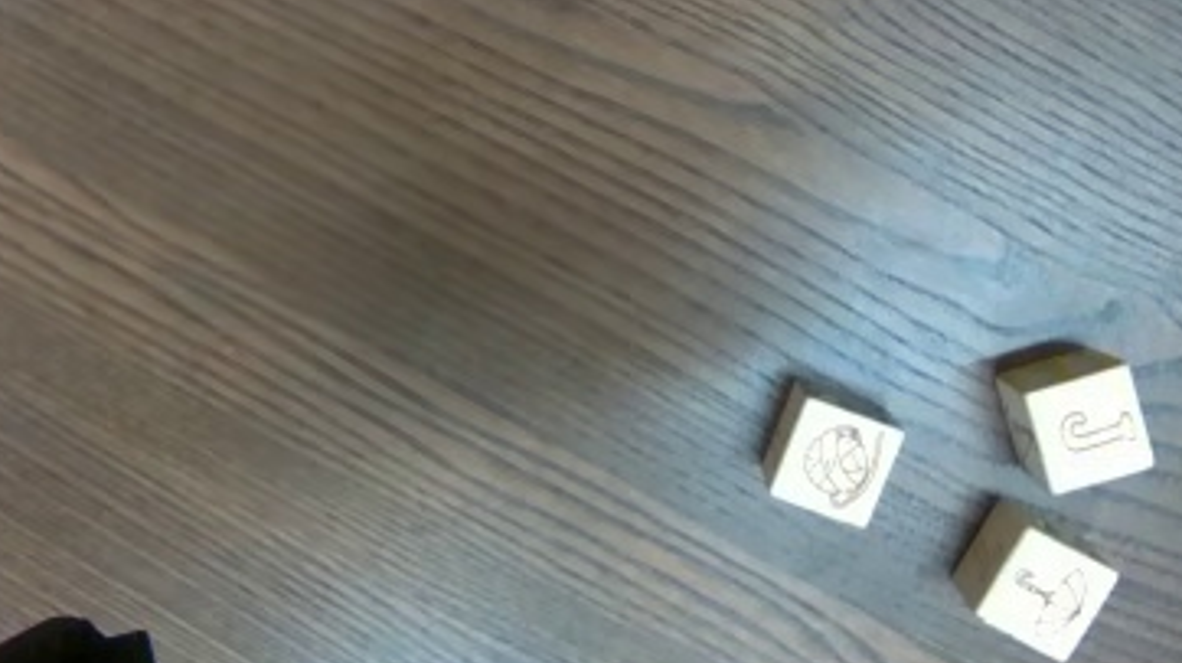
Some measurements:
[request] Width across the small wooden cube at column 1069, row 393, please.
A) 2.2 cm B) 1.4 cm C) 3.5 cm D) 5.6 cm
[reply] C)
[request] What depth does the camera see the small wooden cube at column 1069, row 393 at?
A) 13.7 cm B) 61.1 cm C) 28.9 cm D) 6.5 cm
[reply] C)
